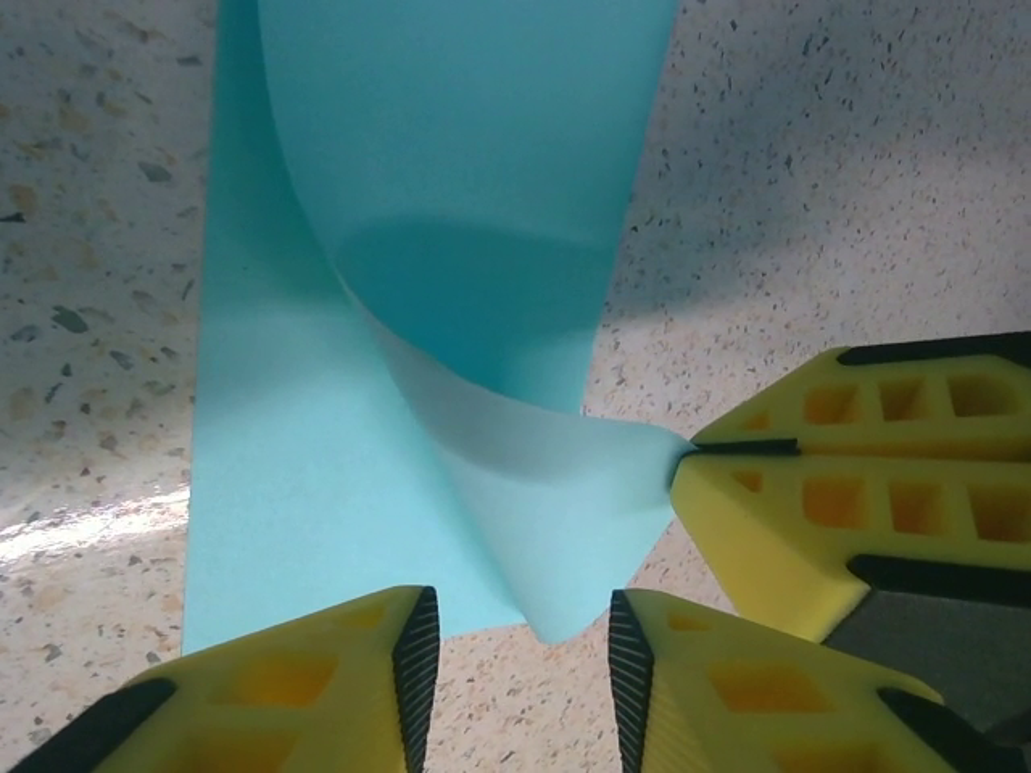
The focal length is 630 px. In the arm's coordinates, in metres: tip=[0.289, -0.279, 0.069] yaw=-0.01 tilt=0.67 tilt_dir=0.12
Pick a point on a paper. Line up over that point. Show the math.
Paper: at (360, 471)
Going straight down, the gripper lands at: (358, 462)
Offset right in the image ≈ 0.000 m
Offset up in the image ≈ -0.002 m
Image right, in the arm's axes = (cos(yaw), sin(yaw)) = (cos(-0.01), sin(-0.01)) = (1.000, -0.010)
Image up, in the arm's axes = (-sin(yaw), cos(yaw)) = (0.010, 1.000)
Move = offset right · image right + offset up · image up = 0.000 · (1.000, -0.010) + (-0.002) · (0.010, 1.000) = (0.000, -0.002) m
Goal = tip + move = (0.289, -0.279) + (0.000, -0.002) = (0.289, -0.281) m
Length of the move = √(0.000² + (-0.002)²) = 0.002 m
Lined up to begin with (within 0.02 m)? 0.002 < 0.02, so yes
